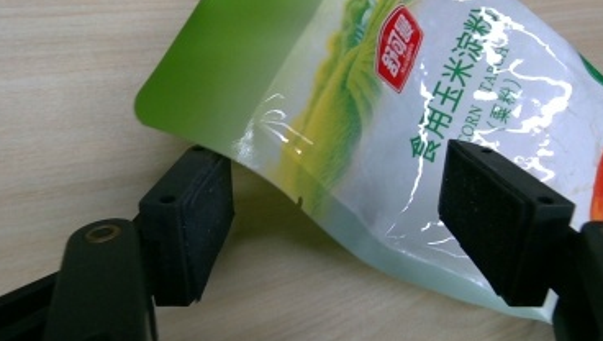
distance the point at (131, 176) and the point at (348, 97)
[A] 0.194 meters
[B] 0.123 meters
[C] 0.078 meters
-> C
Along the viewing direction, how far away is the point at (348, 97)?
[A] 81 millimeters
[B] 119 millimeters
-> B
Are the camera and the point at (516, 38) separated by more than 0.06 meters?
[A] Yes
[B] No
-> A
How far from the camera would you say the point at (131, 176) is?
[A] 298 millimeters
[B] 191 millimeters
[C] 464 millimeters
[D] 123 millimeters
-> D
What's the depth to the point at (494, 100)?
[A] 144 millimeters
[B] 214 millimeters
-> A
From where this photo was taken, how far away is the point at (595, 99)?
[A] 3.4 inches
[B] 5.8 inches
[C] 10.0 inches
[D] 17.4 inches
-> B
